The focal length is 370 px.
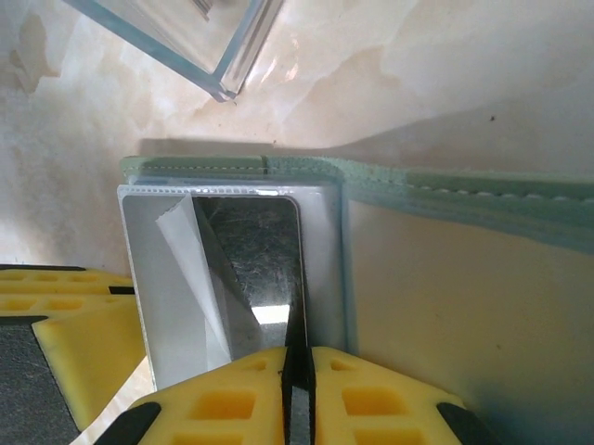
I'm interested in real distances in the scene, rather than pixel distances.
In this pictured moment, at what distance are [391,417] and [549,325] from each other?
0.032 metres

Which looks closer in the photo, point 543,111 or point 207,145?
point 543,111

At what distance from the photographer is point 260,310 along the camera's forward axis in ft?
0.320

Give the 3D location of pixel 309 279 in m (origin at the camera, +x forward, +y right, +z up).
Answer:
(0.087, 0.003, -0.013)

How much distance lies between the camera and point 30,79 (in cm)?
16.0

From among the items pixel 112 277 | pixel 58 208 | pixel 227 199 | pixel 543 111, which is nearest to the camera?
pixel 543 111

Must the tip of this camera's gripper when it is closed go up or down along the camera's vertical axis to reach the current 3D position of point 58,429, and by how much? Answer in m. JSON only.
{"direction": "down", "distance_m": 0.021}

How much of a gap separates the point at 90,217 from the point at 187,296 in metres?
0.082

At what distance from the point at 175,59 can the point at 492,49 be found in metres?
0.062

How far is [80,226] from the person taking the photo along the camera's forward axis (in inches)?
6.52

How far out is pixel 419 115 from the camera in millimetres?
71

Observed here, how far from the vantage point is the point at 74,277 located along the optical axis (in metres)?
0.139

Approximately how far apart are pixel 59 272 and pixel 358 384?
0.127m

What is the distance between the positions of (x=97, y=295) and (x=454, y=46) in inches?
4.92

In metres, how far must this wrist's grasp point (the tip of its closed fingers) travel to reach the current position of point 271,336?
0.011

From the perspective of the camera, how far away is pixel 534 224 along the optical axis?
6.1cm

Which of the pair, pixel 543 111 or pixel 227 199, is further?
pixel 227 199

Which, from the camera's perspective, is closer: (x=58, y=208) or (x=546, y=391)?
(x=546, y=391)

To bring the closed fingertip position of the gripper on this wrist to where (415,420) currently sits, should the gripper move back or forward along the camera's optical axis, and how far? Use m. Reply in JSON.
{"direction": "back", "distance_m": 0.035}

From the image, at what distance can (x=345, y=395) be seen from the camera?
69 mm

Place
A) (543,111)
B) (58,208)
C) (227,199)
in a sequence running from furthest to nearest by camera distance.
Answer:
(58,208), (227,199), (543,111)

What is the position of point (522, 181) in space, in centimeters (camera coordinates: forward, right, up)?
(6.2, 3.9, 0.8)

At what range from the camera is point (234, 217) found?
0.089 metres

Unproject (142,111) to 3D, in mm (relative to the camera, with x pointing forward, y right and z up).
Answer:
(120, -51, 38)

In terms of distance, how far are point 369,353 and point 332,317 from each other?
0.040ft

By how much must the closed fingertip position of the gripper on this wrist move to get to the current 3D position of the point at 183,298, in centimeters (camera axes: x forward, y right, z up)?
(1.3, -3.4, 1.4)

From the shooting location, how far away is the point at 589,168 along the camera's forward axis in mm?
58
